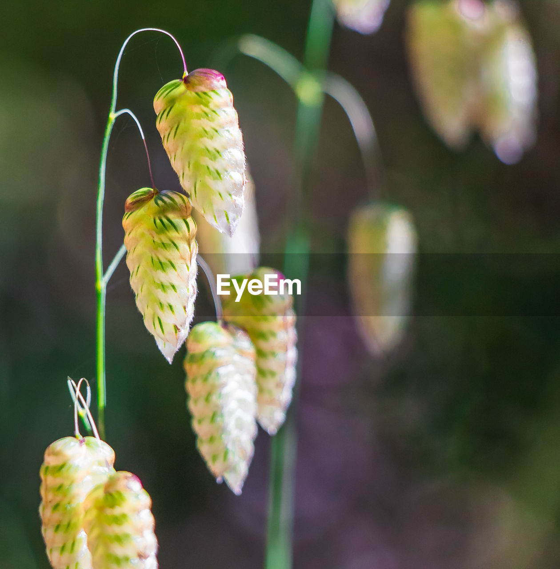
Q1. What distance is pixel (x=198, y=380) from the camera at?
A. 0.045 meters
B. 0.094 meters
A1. B

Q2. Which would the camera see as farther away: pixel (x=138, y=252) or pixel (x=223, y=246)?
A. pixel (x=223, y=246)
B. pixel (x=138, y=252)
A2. A

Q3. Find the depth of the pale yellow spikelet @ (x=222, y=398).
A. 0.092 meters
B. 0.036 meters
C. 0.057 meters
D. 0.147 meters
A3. A

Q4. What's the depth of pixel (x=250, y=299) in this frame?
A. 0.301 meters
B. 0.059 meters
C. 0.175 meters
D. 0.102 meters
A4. D

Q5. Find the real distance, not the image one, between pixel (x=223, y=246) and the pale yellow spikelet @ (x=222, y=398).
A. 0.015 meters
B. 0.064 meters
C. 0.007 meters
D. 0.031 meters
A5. D

